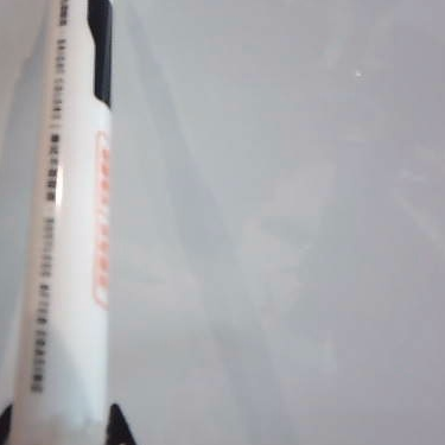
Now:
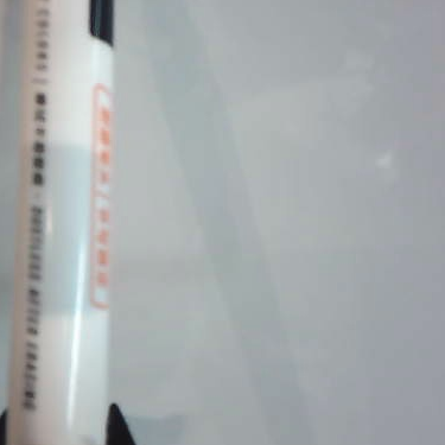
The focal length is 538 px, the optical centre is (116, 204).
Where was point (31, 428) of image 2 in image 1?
moved
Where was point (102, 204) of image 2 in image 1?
moved
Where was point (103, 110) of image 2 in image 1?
moved
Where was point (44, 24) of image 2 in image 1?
moved
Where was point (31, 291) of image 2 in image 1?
moved
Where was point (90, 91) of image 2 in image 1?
moved
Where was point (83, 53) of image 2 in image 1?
moved
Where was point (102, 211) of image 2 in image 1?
moved
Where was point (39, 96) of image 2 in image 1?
moved
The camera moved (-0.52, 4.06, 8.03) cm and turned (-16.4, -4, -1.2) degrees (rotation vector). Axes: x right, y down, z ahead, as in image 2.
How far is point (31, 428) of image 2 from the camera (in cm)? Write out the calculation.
Same point in image 1: it moved, so can't triangulate
Depth ~ 8.0 cm
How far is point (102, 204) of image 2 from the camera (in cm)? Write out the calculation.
Same point in image 1: it moved, so can't triangulate
Depth ~ 8.9 cm
